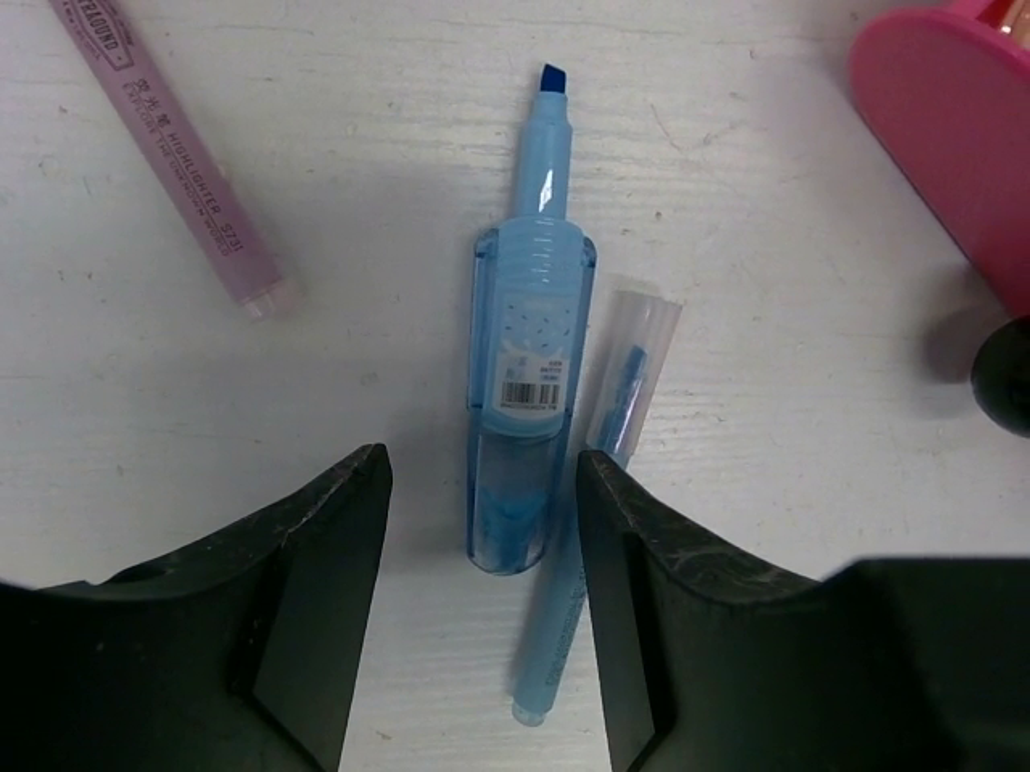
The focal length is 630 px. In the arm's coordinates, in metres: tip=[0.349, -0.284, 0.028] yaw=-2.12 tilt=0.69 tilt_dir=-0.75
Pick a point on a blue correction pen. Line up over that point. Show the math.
Blue correction pen: at (535, 261)
Spot straight below the gripper: (480, 462)
Error right in the picture ~ 0.013 m
Error up in the picture ~ 0.046 m
Picture right, in the arm's axes = (cos(yaw), sin(yaw)) = (cos(-2.12), sin(-2.12)) = (-0.522, -0.853)
Picture up, in the arm's axes = (-sin(yaw), cos(yaw)) = (0.853, -0.522)
Move = error right * picture right + error up * picture up = 0.013 * (-0.522, -0.853) + 0.046 * (0.853, -0.522) = (0.032, -0.035) m
Goal = tip + move = (0.349, -0.284) + (0.032, -0.035) = (0.381, -0.319) m
Distance to move = sqrt(0.032**2 + (-0.035)**2) = 0.047 m
Lined up already (within 0.02 m)? 0.047 >= 0.02, so no
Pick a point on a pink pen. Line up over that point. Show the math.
Pink pen: at (116, 55)
Spot straight below the gripper: (480, 462)
Error right in the picture ~ -0.071 m
Error up in the picture ~ 0.087 m
Picture right, in the arm's axes = (cos(yaw), sin(yaw)) = (cos(-2.12), sin(-2.12)) = (-0.522, -0.853)
Picture up, in the arm's axes = (-sin(yaw), cos(yaw)) = (0.853, -0.522)
Move = error right * picture right + error up * picture up = -0.071 * (-0.522, -0.853) + 0.087 * (0.853, -0.522) = (0.111, 0.015) m
Goal = tip + move = (0.349, -0.284) + (0.111, 0.015) = (0.460, -0.269) m
Distance to move = sqrt(0.111**2 + 0.015**2) = 0.112 m
Lined up already (within 0.02 m)? 0.112 >= 0.02, so no
